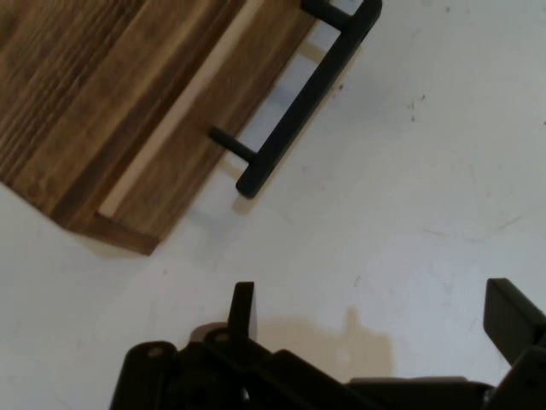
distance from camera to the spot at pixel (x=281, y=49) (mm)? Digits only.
429
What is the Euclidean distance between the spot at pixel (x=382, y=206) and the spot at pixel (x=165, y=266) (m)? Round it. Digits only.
0.19
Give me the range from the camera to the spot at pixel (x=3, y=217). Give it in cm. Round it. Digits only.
48
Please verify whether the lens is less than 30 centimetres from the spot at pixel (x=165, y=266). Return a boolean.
False
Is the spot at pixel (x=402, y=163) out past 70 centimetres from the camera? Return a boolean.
False
